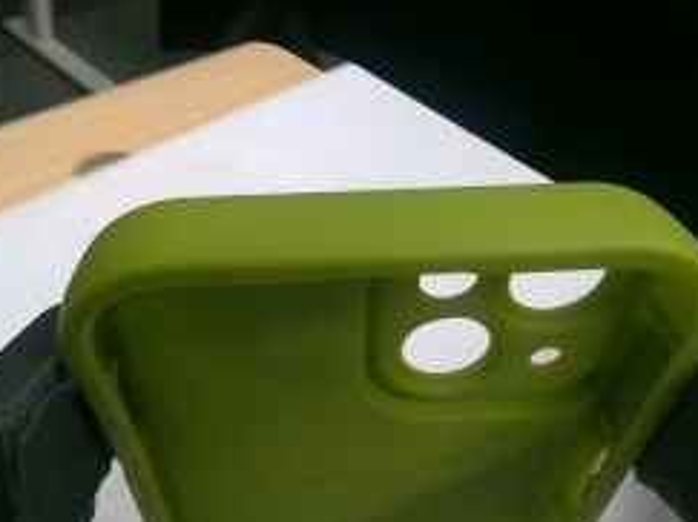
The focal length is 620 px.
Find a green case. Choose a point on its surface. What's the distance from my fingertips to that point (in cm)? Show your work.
Where the fingertips would meet: pixel (369, 322), depth ~ 11.2 cm
Green case: pixel (374, 494), depth ~ 10.0 cm
Ahead = object depth - fingertip depth = 10.0 - 11.2 = -1.2 cm
Right of the fingertips ~ 0.0 cm
Down from the fingertips ~ 2.7 cm
Straight-line distance = sqrt(ahead**2 + right**2 + down**2) = sqrt((-1.2)**2 + 0.0**2 + 2.7**2) = 3.0 cm
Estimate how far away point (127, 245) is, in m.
0.07
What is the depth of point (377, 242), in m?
0.07
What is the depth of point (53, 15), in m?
1.84
